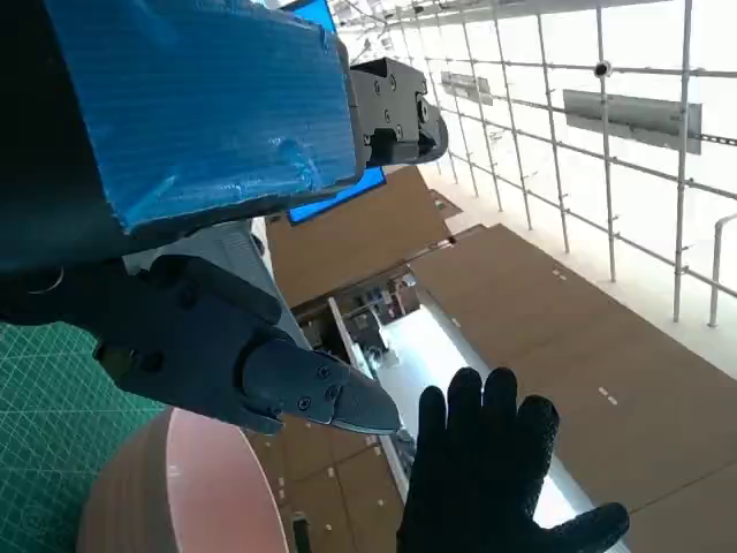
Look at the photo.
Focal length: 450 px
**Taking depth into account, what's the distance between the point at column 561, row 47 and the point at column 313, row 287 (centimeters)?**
270.4 cm

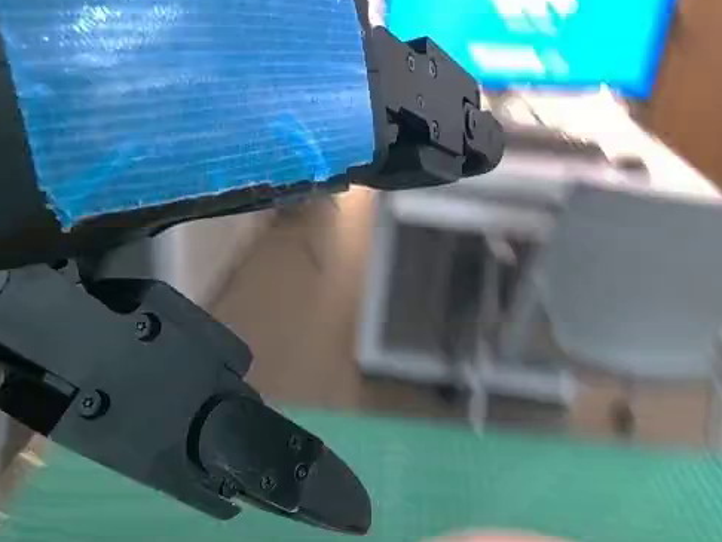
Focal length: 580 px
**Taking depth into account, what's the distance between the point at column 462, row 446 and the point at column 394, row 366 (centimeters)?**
108.7 cm

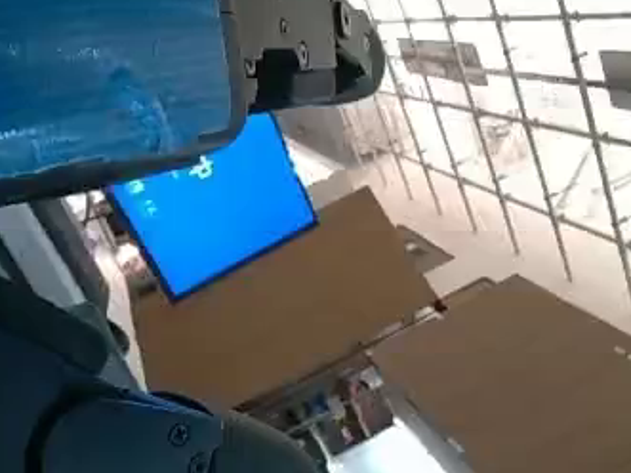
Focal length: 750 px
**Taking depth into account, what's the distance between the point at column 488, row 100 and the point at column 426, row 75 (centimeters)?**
61.7 cm

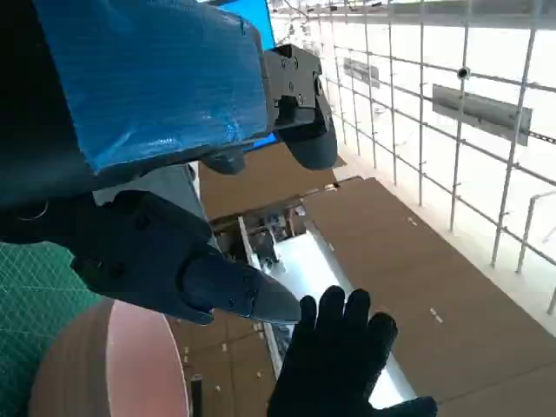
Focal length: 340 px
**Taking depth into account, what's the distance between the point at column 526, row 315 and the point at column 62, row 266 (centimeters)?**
248.6 cm

